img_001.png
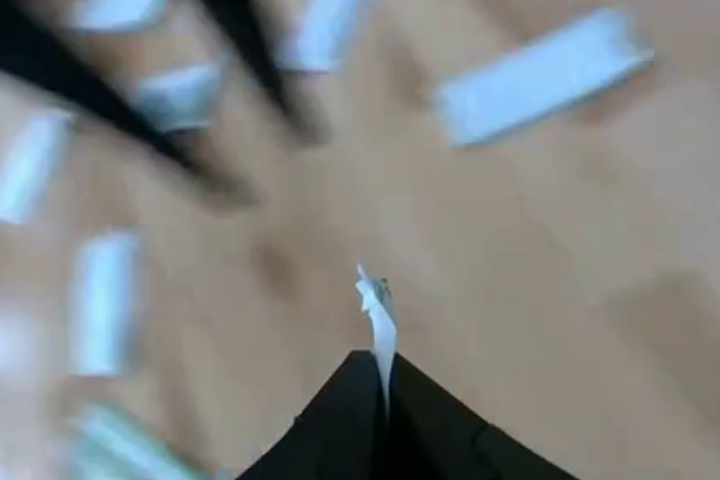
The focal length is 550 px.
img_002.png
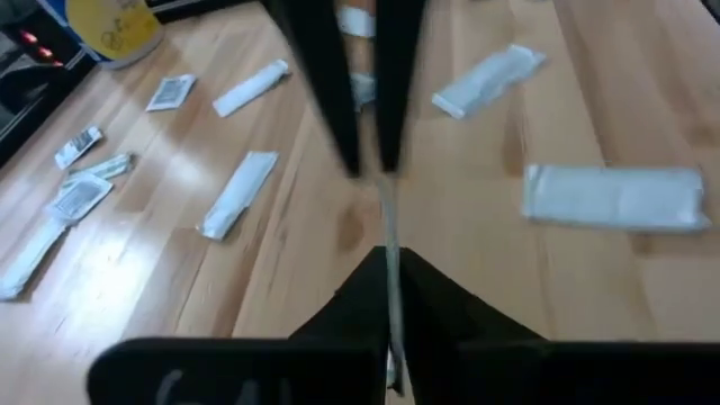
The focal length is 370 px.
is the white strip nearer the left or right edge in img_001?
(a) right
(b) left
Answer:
(a) right
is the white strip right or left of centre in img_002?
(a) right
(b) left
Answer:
(b) left
